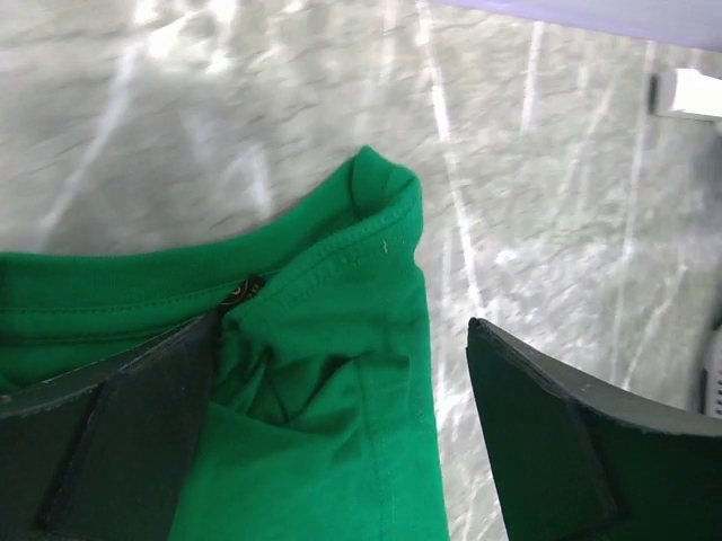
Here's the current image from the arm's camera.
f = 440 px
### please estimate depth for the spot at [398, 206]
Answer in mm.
Somewhere near 175 mm.

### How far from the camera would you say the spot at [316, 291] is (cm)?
About 16.5 cm.

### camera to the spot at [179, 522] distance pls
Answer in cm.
I'd say 14.1 cm.

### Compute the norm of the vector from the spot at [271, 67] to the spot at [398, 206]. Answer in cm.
approx 6.9 cm

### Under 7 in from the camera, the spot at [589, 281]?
no

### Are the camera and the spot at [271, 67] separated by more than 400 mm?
no

